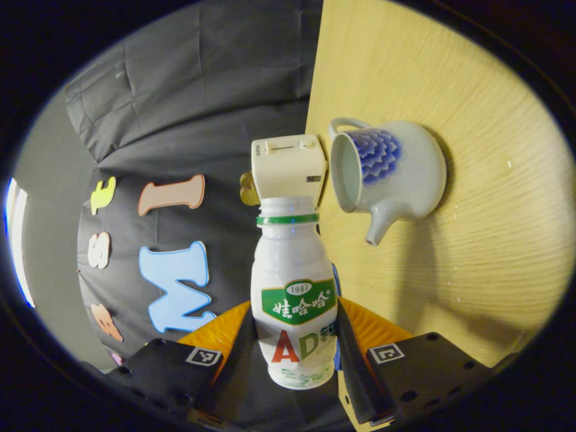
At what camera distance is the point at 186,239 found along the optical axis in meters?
0.62

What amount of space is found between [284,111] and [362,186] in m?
0.75

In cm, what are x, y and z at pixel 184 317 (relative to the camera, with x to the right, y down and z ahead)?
(-37.4, 40.9, 52.5)

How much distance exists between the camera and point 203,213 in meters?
0.65

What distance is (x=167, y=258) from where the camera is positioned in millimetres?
592

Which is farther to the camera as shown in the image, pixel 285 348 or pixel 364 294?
pixel 364 294

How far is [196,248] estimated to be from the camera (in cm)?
60.4

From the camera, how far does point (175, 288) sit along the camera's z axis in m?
0.56

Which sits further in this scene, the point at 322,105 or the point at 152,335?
the point at 152,335

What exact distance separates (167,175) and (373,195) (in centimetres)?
85.1

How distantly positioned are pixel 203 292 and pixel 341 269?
45.9 cm

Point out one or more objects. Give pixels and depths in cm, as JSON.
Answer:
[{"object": "white bottle", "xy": [294, 270], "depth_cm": 10.4}, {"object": "white teapot", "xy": [390, 174], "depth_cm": 10.5}]

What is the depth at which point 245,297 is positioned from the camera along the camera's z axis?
0.56 metres

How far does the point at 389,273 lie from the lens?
0.20 metres

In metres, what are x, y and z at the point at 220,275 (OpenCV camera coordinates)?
(-0.224, 0.221, 0.579)

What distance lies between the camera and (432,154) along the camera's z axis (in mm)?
95

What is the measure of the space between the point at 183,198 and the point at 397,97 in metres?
0.74

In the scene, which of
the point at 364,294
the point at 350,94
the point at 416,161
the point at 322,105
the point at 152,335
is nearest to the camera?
the point at 416,161
